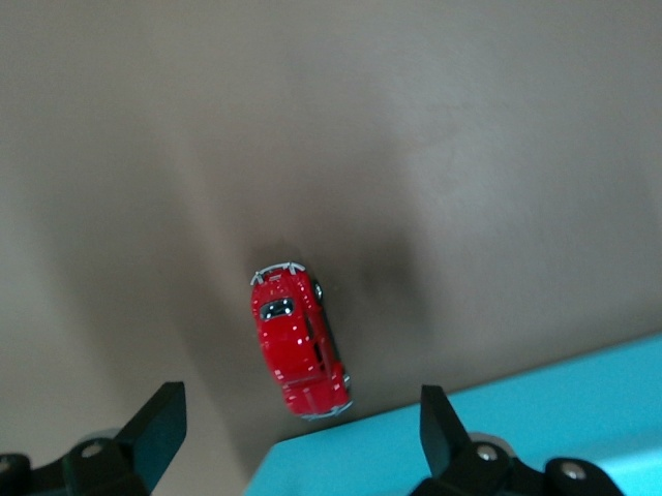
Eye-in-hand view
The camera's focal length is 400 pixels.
**Question:** Tell me whether the toy at (297, 345) is left or right of the end effector.
**Answer:** Left

